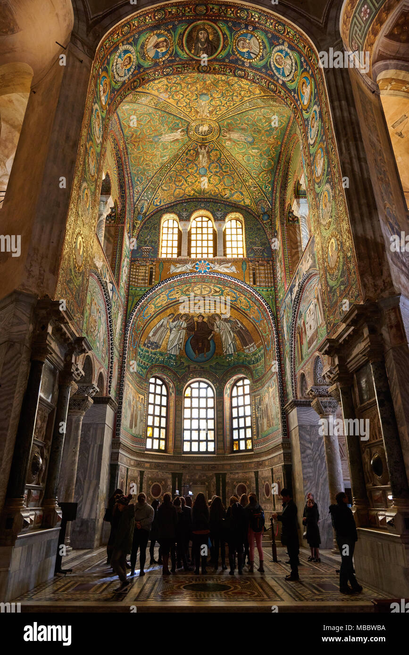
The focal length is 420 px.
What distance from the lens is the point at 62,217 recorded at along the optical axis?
7.11 metres

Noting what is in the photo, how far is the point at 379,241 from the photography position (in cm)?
705

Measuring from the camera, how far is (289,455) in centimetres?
1443

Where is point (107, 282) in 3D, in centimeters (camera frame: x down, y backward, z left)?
(-148, -1377, 317)

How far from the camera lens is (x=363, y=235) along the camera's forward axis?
23.5ft

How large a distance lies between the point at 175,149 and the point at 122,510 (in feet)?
45.9

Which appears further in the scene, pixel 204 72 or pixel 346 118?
pixel 204 72

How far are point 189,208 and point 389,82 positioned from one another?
9.33m

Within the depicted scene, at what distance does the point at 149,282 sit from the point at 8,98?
7.68 meters

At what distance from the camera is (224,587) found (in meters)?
6.11

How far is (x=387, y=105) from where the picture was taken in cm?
1162

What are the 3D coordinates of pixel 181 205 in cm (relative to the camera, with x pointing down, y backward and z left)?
(-531, -1822, 98)

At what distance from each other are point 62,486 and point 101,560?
1967mm

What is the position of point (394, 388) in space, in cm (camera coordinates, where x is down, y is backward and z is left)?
(87, -600, -272)

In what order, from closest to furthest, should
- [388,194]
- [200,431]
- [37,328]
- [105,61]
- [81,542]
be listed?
[37,328]
[388,194]
[105,61]
[81,542]
[200,431]

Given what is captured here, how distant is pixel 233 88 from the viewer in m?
13.9

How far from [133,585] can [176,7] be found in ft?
40.8

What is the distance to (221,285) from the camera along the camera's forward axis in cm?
1712

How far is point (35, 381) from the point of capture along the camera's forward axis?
607 cm

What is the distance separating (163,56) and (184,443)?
1521 cm

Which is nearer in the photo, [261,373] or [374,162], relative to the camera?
[374,162]

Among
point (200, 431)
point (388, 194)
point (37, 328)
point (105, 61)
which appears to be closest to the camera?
point (37, 328)

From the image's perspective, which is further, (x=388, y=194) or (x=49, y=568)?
(x=388, y=194)
